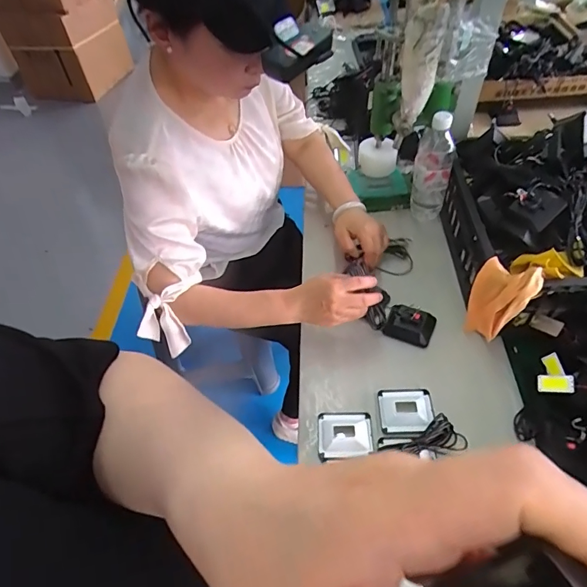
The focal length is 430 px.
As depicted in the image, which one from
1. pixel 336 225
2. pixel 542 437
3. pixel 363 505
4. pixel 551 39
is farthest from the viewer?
pixel 551 39

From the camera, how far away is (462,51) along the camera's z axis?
80.0 cm

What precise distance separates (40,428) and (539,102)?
1434 millimetres

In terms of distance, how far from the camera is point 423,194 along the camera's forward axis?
92.1 centimetres

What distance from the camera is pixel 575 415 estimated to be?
61.3 centimetres

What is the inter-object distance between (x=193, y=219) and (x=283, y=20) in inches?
12.54

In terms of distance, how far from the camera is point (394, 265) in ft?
2.840

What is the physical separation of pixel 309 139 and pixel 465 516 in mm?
960

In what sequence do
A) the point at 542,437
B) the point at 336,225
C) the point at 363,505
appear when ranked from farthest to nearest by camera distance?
the point at 336,225 → the point at 542,437 → the point at 363,505

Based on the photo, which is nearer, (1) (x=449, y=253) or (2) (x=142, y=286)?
(2) (x=142, y=286)

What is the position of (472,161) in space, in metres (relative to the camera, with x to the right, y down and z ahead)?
(0.357, -0.262, 0.862)

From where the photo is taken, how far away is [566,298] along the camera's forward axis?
2.298 feet

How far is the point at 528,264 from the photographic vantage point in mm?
701

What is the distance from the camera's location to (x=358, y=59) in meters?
1.790

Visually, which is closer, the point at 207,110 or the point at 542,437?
the point at 542,437

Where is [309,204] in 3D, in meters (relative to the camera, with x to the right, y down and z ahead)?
(0.039, -0.213, 1.040)

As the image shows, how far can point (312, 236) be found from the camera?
99.7 cm

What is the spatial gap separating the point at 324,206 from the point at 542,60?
798 millimetres

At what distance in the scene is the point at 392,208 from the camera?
97.8 cm

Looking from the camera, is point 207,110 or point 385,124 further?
point 385,124

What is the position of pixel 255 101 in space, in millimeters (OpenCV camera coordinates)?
(-68, -347, 784)

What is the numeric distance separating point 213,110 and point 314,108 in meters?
0.815

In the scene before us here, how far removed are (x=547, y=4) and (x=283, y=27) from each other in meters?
1.864
